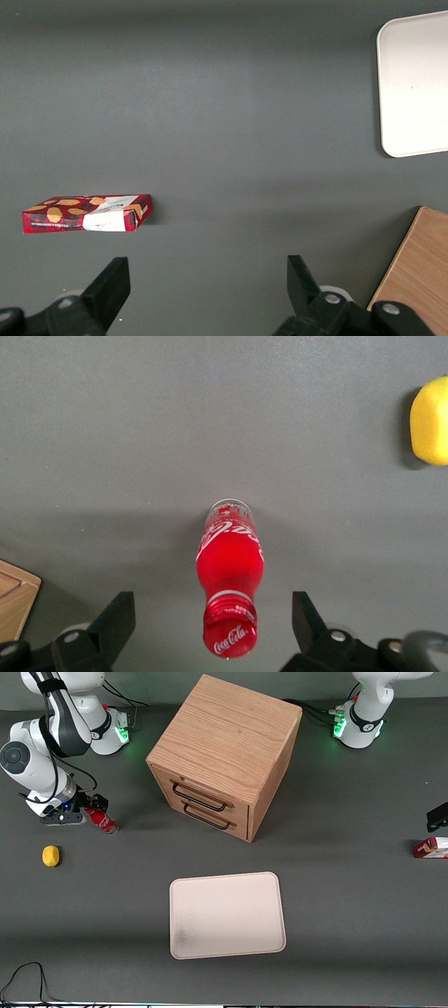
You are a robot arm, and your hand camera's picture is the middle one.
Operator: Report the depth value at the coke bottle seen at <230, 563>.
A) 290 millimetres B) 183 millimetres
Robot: B
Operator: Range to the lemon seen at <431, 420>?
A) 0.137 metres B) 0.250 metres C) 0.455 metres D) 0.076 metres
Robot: B
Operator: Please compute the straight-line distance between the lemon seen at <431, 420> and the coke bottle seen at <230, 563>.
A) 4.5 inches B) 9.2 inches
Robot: B
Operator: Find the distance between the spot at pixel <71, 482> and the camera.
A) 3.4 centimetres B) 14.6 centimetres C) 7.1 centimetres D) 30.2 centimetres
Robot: D
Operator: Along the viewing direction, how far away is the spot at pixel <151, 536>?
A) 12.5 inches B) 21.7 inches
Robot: A
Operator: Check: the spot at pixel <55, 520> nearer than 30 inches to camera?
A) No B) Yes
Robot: B
